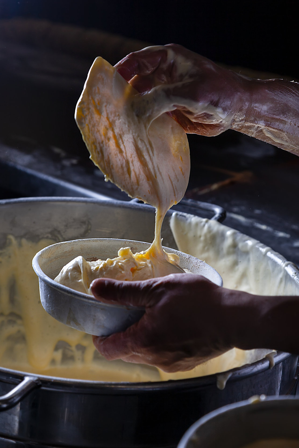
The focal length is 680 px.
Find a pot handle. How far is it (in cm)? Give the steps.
Location: (196, 207)
Endpoints: (131, 199), (225, 212)
Size in the image = √((225 - 131)² + (212 - 199)²) = 95 px
Physical size ≈ 13.4 cm
Depth = focal length × physical size / size in the image = 680 × 13.4 / 95 = 95.9 cm
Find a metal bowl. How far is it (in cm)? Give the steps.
Location: (86, 303)
Endpoints: (40, 290), (218, 274)
Size in the image = √((218 - 40)² + (290 - 274)²) = 179 px
Physical size ≈ 18.4 cm
Depth = focal length × physical size / size in the image = 680 × 18.4 / 179 = 69.9 cm
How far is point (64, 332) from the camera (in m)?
1.03
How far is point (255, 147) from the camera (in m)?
1.11
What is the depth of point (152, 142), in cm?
72.5
